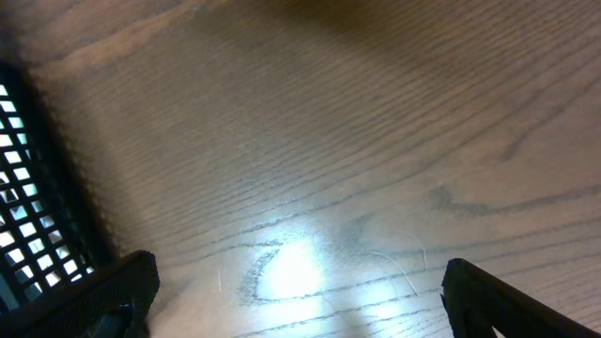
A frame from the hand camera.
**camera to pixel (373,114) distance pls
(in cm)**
Roughly 21.6 centimetres

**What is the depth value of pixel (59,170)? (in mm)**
Roughly 238 millimetres

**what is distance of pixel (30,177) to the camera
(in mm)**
Roughly 213 millimetres

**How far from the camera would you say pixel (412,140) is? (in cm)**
Roughly 21.7 centimetres

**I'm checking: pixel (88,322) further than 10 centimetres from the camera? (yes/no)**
No

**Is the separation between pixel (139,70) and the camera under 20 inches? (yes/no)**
Yes

